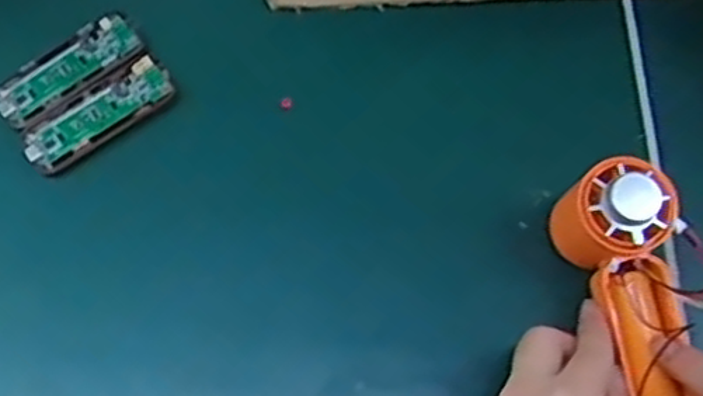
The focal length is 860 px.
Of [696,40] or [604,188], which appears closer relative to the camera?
[604,188]

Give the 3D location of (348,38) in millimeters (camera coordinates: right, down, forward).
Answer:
(-2, -85, 471)

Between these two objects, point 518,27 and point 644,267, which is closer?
point 644,267

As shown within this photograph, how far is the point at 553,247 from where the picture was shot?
0.441 metres

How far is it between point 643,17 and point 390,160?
0.158 m

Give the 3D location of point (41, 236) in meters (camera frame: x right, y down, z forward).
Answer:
(-0.159, 0.019, 0.429)

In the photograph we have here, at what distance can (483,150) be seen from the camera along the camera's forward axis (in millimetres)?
461

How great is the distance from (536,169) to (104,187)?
223 mm

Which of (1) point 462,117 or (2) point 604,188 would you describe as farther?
(1) point 462,117

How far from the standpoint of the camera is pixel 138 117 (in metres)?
0.442

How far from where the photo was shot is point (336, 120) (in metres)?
0.459

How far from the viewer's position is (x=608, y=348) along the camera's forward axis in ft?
1.274

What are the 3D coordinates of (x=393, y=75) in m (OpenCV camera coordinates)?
(0.022, -0.065, 0.467)

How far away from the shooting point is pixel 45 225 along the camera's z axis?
0.429 m

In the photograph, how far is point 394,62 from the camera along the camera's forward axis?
468 mm

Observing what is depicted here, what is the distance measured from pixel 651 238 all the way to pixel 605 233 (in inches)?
0.77

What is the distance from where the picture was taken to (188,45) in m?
0.464

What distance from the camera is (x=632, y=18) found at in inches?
19.05

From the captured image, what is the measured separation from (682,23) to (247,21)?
0.234 m

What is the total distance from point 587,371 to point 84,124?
27.0cm

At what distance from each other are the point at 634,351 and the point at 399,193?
5.47 inches
